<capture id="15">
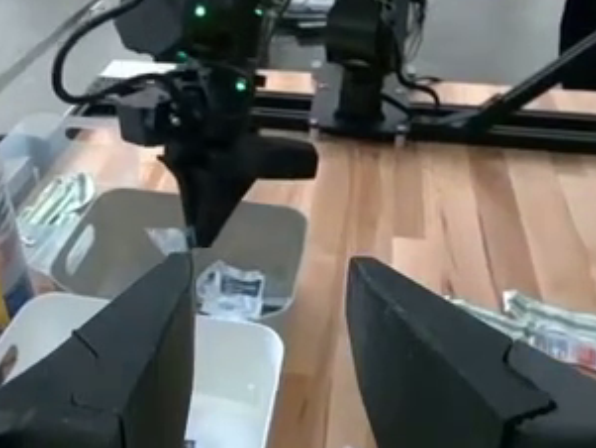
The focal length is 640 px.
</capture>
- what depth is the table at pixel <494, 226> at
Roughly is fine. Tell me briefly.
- 689 mm.
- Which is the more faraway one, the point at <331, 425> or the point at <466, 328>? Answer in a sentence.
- The point at <331, 425> is the more distant one.
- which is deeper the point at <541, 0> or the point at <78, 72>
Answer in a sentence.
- The point at <541, 0> is farther.
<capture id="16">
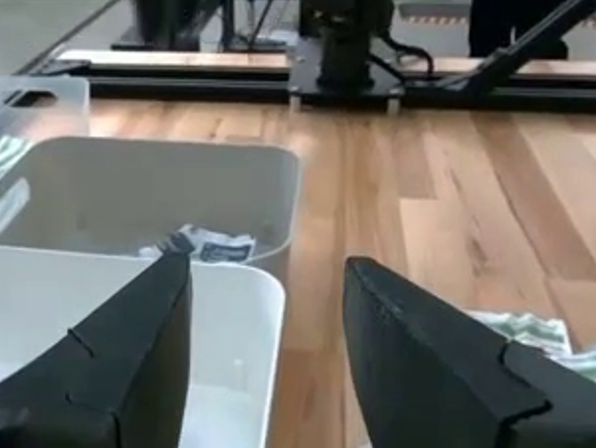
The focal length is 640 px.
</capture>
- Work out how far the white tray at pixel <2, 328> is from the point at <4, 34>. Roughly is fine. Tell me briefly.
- Somewhere around 4055 mm.
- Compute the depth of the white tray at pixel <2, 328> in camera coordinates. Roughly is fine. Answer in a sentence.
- It's about 350 mm away.
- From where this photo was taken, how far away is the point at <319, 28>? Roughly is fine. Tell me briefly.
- Around 698 mm.
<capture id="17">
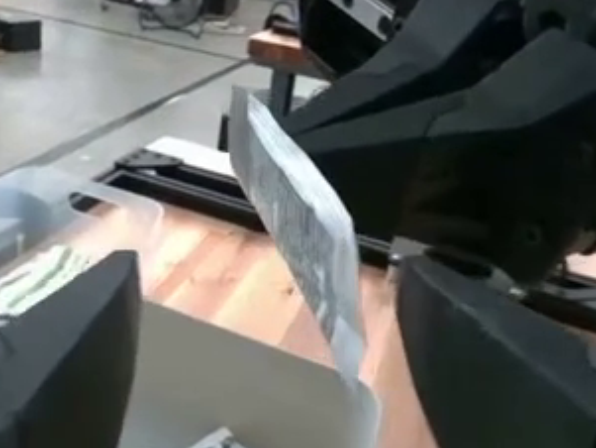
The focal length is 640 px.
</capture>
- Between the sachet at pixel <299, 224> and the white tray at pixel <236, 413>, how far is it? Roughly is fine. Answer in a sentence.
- They're about 307 mm apart.
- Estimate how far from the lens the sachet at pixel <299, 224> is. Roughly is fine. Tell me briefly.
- 108 mm, roughly.
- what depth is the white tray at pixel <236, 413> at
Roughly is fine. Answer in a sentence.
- That's 391 mm.
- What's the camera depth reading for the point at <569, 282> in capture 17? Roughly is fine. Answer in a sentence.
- The point at <569, 282> in capture 17 sits about 646 mm away.
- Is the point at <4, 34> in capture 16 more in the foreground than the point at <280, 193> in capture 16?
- Nope.
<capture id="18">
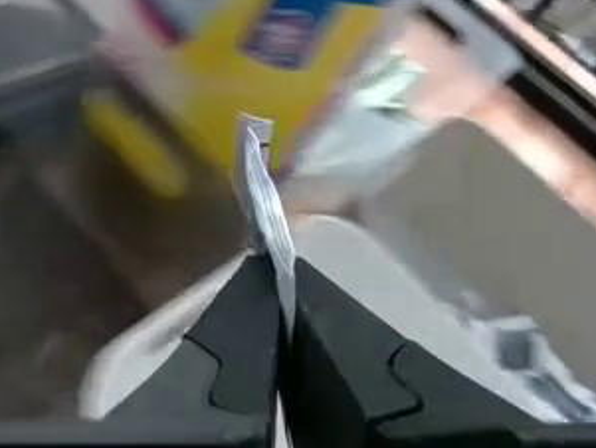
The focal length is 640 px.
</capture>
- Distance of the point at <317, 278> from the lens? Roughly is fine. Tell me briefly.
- Somewhere near 97 mm.
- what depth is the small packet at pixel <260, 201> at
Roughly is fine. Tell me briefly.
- Roughly 109 mm from the viewpoint.
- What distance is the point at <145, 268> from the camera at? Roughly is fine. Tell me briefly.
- Around 282 mm.
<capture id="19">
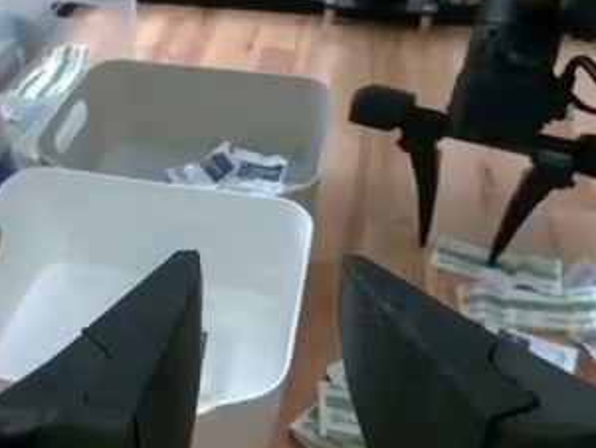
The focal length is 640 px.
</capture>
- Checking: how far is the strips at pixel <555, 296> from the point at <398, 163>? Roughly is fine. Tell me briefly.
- Roughly 164 mm.
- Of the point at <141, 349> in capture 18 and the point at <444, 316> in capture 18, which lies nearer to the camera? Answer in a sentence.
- Pretty sure it's the point at <141, 349> in capture 18.
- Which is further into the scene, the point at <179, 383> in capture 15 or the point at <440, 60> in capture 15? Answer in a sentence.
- I think the point at <440, 60> in capture 15.
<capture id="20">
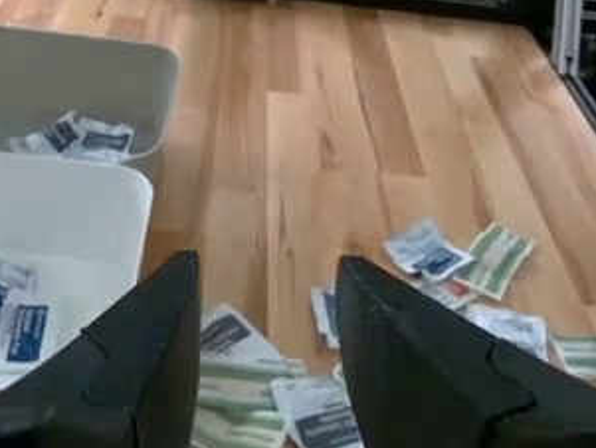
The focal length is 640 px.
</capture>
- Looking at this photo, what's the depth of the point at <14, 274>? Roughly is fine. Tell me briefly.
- Close to 376 mm.
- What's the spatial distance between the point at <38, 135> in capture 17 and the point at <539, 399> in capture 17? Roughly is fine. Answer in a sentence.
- It comes to 3150 mm.
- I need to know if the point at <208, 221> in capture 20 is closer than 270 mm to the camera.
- Nope.
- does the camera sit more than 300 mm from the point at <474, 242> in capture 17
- Nope.
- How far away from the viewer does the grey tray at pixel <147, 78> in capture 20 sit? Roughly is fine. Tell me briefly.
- Maybe 477 mm.
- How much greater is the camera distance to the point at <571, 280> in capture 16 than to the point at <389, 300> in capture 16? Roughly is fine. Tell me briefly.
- 371 mm behind.
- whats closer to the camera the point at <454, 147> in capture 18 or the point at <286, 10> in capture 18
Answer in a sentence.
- The point at <286, 10> in capture 18 is closest.
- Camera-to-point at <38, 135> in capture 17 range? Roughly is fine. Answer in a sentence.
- The point at <38, 135> in capture 17 sits about 2924 mm away.
